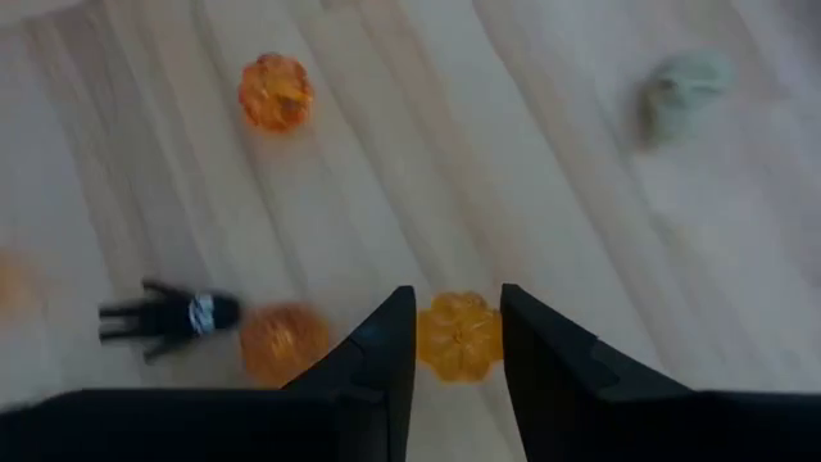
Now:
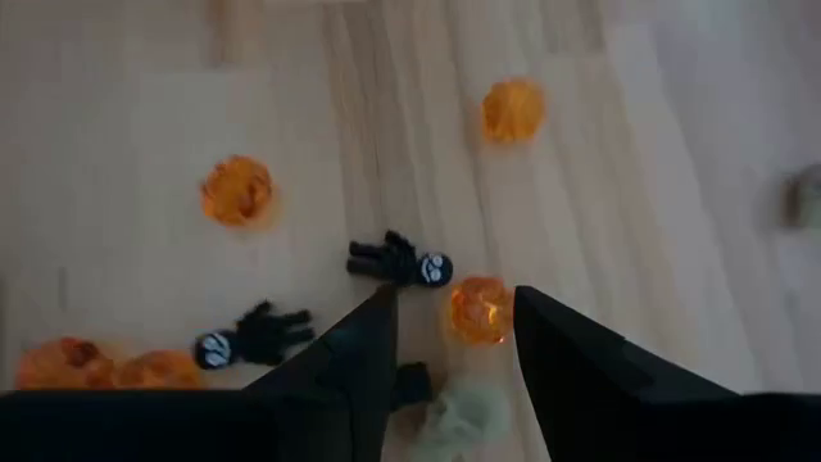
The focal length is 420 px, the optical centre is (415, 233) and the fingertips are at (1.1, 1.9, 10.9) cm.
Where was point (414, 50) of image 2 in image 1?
[155, 51]
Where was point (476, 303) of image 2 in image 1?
[267, 338]
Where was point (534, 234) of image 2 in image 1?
[340, 231]
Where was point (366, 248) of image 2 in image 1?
[118, 308]
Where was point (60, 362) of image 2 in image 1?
out of view
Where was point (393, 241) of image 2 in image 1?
[156, 290]
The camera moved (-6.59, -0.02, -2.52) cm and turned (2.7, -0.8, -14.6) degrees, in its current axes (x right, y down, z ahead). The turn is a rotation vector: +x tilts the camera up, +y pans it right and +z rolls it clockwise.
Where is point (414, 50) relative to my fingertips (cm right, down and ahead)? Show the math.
Match in image 1: (155, 51)
Lens distortion: small
Corrected for the turn = (155, 51) rotated by (-2.7, 0.8, 14.6) degrees = (219, 18)
Shift in x = 219 - 414 = -195 px
Pixels from centre = 219 - 415 = -196 px
Depth = (focal length * move right - pixels from centre * move ahead) / shift = (420 * (-6.59) - (-196) * (-2.52)) / (-195) = (-2767.8 - 493.92) / (-195) = -3261.72 / (-195) = 16.7 cm
Right of the camera = (x - centre x) * depth / focal length = (414 - 415) * 16.7 / 420 = 0.0 cm
Down from the camera = (y - centre y) * depth / focal length = (50 - 233) * 16.7 / 420 = -7.3 cm
Offset = (right, down, depth) - fingertips = (0.0, -7.3, 16.7) - (1.1, 1.9, 10.9) = (-1.1, -9.2, 5.8) cm
Is that point where the fingertips would close? no
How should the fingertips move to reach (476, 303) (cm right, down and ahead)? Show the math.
Match in image 1: (267, 338)
Lens distortion: small
Corrected for the turn = (267, 338) rotated by (-2.7, 0.8, 14.6) degrees = (248, 318)
Shift in x = 248 - 476 = -228 px
Pixels from centre = 248 - 415 = -167 px
Depth = (focal length * move right - pixels from centre * move ahead) / shift = (420 * (-6.59) - (-167) * (-2.52)) / (-228) = (-2767.8 - 420.84) / (-228) = -3188.64 / (-228) = 14.0 cm
Right of the camera = (x - centre x) * depth / focal length = (476 - 415) * 14.0 / 420 = 2.0 cm
Down from the camera = (y - centre y) * depth / focal length = (303 - 233) * 14.0 / 420 = 2.3 cm
Offset = (right, down, depth) - fingertips = (2.0, 2.3, 14.0) - (1.1, 1.9, 10.9) = (0.9, 0.4, 3.1) cm
Is that point where the fingertips would close? no
